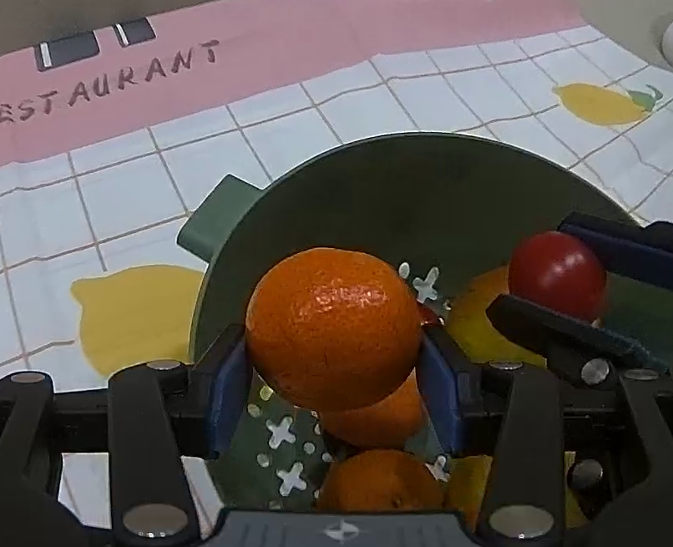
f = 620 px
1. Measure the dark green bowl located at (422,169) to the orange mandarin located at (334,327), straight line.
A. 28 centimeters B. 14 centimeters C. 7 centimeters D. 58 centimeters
B
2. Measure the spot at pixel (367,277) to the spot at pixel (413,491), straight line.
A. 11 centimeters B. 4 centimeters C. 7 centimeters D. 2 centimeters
A
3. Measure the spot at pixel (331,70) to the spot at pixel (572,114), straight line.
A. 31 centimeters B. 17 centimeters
B
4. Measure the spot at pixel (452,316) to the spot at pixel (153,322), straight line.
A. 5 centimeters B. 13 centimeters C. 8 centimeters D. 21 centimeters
B
